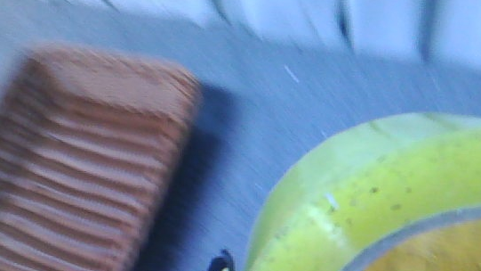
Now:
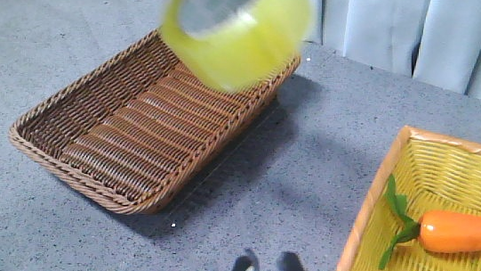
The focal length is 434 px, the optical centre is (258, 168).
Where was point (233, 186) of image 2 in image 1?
out of view
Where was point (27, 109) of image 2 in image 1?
out of view
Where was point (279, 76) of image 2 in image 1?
[179, 125]
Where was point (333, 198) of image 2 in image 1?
out of view
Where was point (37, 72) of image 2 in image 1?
out of view
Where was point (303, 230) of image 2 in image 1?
out of view
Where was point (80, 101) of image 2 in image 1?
out of view
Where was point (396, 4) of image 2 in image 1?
out of view
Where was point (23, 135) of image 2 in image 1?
out of view
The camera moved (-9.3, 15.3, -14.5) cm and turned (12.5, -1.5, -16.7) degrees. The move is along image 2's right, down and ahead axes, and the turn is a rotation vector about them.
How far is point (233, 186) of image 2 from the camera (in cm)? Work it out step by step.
Same point in image 1: out of view, so can't triangulate
Depth ≈ 53.9 cm
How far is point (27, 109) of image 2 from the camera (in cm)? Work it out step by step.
Same point in image 1: out of view, so can't triangulate
Depth ≈ 67.6 cm
